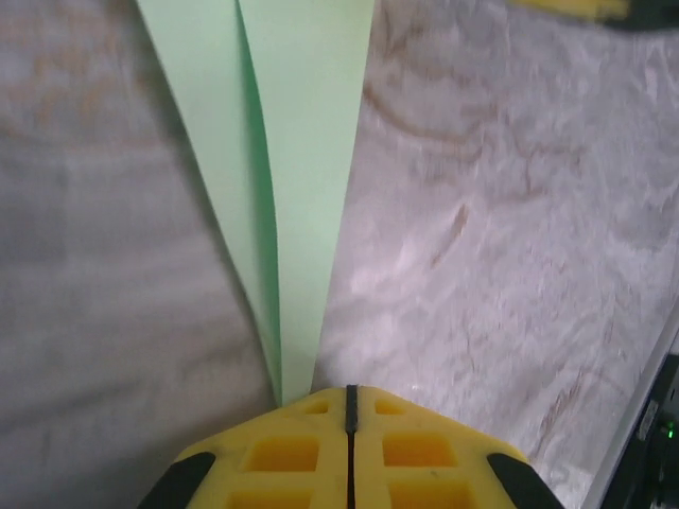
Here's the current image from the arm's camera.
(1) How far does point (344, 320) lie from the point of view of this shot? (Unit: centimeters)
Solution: 10 cm
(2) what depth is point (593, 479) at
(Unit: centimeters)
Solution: 24 cm
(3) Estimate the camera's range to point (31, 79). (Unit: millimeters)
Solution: 54 mm
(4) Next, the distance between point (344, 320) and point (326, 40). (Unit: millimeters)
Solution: 60 mm
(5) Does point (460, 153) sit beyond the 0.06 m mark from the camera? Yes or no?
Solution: yes
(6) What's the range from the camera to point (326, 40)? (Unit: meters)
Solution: 0.08 m
